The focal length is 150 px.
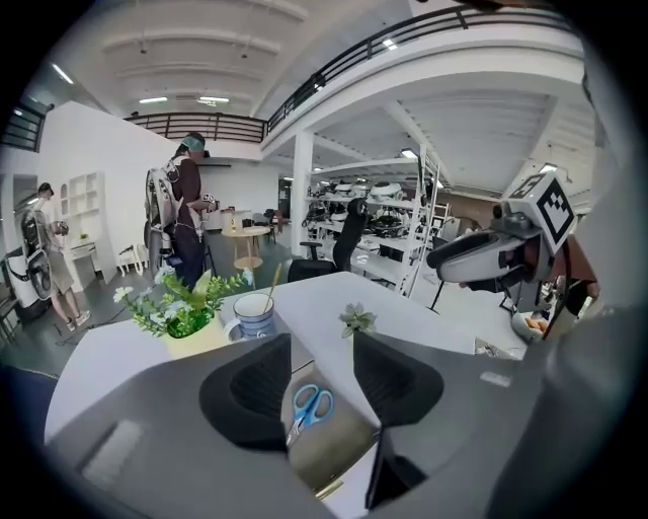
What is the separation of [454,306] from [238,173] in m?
6.772

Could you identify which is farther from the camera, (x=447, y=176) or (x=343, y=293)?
(x=447, y=176)

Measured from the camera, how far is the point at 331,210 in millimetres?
2795

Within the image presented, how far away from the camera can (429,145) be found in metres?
2.301

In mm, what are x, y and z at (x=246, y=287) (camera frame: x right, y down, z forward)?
(-1001, 373, 1840)

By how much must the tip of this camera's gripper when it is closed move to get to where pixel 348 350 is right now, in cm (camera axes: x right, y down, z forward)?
(5.1, 16.5, 21.9)

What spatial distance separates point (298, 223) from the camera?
2782 mm

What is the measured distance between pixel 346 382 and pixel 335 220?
220.9 centimetres

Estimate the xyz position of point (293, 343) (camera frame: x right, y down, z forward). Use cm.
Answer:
(-6.5, 17.8, 29.4)

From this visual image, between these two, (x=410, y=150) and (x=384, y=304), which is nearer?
(x=384, y=304)

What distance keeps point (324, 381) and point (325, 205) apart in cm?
278.7

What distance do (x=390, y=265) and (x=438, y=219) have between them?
16.041 feet

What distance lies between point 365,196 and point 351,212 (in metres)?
0.503

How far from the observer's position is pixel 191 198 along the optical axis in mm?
906

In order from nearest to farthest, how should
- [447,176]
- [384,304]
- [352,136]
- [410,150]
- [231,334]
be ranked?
[231,334] < [384,304] < [410,150] < [352,136] < [447,176]

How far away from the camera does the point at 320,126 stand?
2015mm

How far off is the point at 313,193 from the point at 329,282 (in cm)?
210.2

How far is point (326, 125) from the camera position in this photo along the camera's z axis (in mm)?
1970

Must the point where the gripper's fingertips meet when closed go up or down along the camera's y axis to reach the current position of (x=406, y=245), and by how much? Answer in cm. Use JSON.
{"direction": "up", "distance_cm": 17.7}

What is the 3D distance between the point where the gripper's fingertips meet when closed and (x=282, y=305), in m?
0.411

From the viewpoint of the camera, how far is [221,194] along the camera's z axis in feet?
14.287

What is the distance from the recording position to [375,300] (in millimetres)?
543

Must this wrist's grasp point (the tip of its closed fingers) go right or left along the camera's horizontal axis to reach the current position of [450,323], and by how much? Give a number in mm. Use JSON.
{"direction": "right", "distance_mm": 419}

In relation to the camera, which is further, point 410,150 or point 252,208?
point 252,208

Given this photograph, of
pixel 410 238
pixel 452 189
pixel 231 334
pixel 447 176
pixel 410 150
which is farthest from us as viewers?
pixel 452 189

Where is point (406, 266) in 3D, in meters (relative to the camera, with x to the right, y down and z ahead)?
(0.829, 0.075, 1.424)

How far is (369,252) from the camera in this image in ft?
8.107
